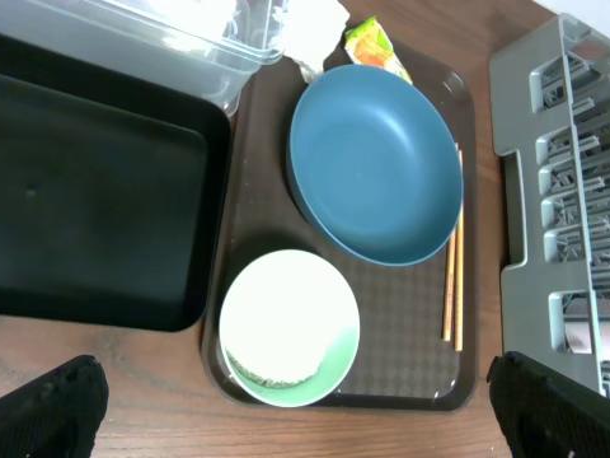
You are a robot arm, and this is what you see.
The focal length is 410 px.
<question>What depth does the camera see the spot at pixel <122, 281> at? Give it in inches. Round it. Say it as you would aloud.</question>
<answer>Twelve inches</answer>
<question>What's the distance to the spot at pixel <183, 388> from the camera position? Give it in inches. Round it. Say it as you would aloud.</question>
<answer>Thirteen inches</answer>
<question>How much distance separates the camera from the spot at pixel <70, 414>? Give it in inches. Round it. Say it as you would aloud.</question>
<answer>Three inches</answer>
